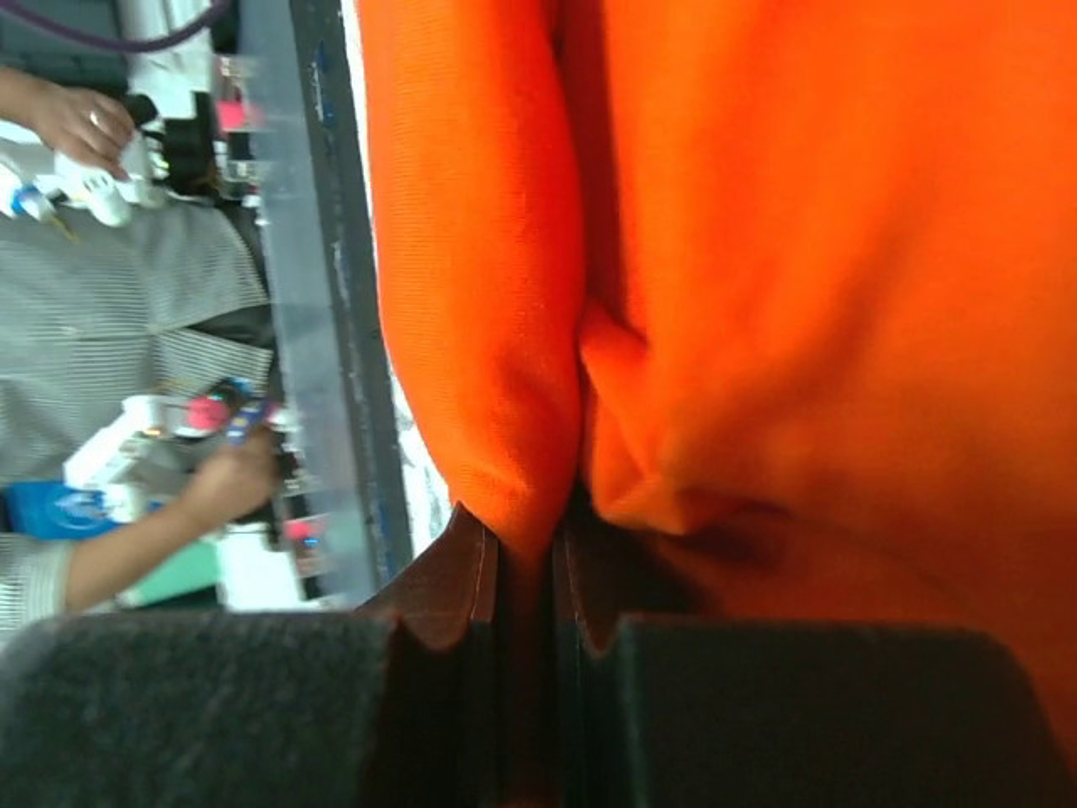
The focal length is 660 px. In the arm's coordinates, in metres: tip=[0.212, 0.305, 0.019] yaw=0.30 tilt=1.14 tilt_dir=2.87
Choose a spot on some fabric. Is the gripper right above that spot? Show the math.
Fabric: pixel (727, 261)
Where the gripper would land: (594, 480)
Gap right in the image: about 0.048 m
Gap up in the image: about 0.057 m
Image right, in the arm's axes = (cos(yaw), sin(yaw)) = (cos(0.30), sin(0.30)) = (0.955, 0.296)
Image up, in the arm's axes = (-sin(yaw), cos(yaw)) = (-0.296, 0.955)
Move = gap right * image right + gap up * image up = 0.048 * (0.955, 0.296) + 0.057 * (-0.296, 0.955) = (0.029, 0.069) m
Goal = tip + move = (0.212, 0.305) + (0.029, 0.069) = (0.241, 0.374) m
Length of the move = sqrt(0.029^2 + 0.069^2) = 0.075 m
Lined up (within 0.02 m)? 0.075 >= 0.02, so no
